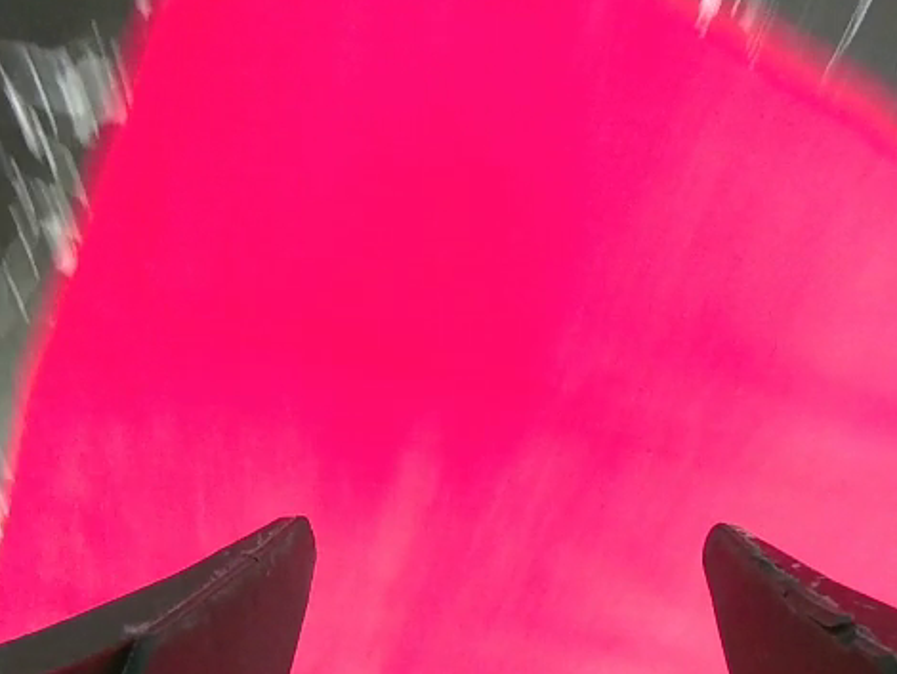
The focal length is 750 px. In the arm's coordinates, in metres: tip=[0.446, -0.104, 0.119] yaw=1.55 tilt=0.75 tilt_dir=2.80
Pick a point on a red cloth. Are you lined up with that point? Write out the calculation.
Red cloth: at (487, 279)
Where the gripper would land if lowered vertically: (422, 456)
Offset right in the picture ~ 0.021 m
Offset up in the picture ~ 0.057 m
Picture right, in the arm's axes = (cos(yaw), sin(yaw)) = (cos(1.55), sin(1.55)) = (0.021, 1.000)
Picture up, in the arm's axes = (-sin(yaw), cos(yaw)) = (-1.000, 0.021)
Move = offset right * picture right + offset up * picture up = 0.021 * (0.021, 1.000) + 0.057 * (-1.000, 0.021) = (-0.057, 0.022) m
Goal = tip + move = (0.446, -0.104) + (-0.057, 0.022) = (0.389, -0.082) m
Length of the move = sqrt((-0.057)**2 + 0.022**2) = 0.061 m
Lined up (within 0.02 m)? 0.061 >= 0.02, so no
